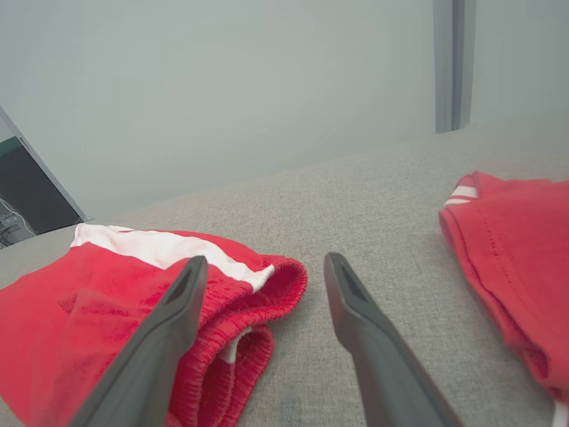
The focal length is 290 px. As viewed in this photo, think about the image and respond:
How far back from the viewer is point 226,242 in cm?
22.3

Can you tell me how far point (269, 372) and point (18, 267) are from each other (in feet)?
1.405

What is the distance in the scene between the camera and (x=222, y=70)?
0.614m

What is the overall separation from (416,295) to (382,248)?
4.5 centimetres

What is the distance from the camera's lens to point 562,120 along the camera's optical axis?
308 millimetres

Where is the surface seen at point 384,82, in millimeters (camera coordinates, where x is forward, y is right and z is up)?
(610, 195, 255)

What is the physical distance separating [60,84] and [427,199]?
0.800 m

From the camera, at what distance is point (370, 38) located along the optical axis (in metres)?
0.570

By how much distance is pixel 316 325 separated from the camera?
0.167 metres

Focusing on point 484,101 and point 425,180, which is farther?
point 484,101

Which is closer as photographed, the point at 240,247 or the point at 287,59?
the point at 240,247

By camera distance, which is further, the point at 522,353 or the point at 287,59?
the point at 287,59

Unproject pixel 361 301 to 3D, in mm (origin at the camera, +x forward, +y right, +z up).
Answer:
(82, 21, -25)

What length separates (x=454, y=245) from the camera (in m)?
0.172

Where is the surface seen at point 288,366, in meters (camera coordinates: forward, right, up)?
(0.151, 0.002, -0.082)

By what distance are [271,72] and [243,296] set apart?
1.862ft

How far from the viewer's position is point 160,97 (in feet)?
2.136

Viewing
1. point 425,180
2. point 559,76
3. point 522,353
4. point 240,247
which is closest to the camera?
point 522,353

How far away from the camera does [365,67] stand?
1.959ft

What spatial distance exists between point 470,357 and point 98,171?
889mm

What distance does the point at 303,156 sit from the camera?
70.5 cm

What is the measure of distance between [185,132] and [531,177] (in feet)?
2.111

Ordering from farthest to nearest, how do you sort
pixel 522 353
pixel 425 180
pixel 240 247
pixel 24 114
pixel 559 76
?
1. pixel 24 114
2. pixel 559 76
3. pixel 425 180
4. pixel 240 247
5. pixel 522 353
